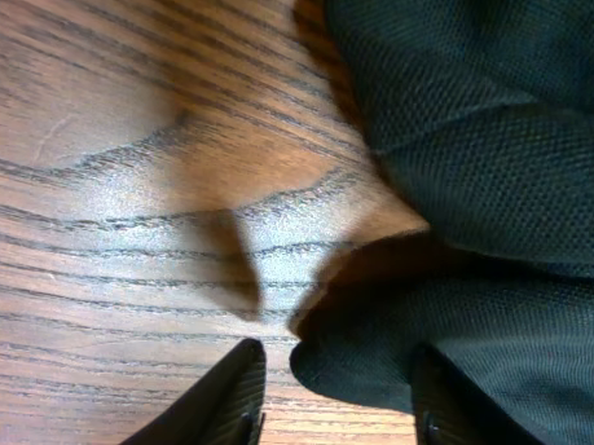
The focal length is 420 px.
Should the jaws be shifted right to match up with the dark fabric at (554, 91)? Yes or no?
Yes

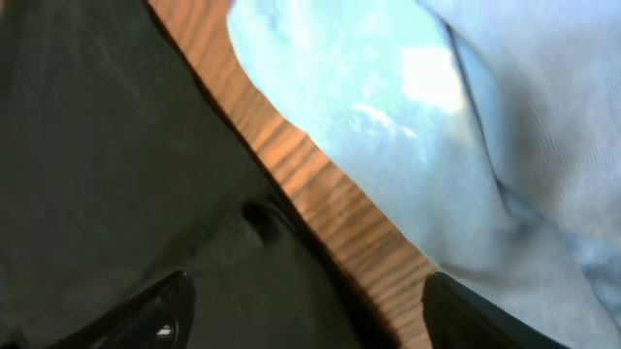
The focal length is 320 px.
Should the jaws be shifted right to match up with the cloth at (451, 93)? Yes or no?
Yes

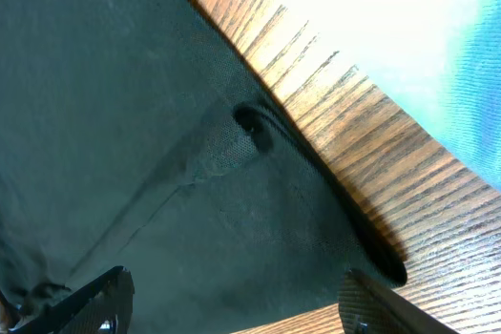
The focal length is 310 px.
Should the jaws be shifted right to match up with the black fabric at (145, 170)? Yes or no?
No

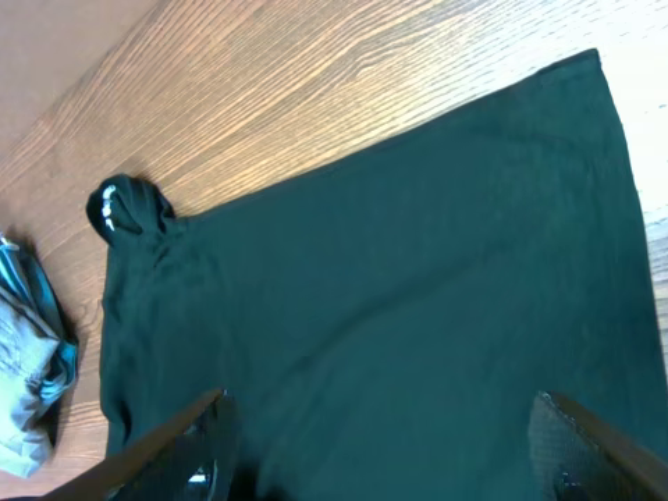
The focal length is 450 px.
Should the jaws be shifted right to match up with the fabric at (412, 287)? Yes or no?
Yes

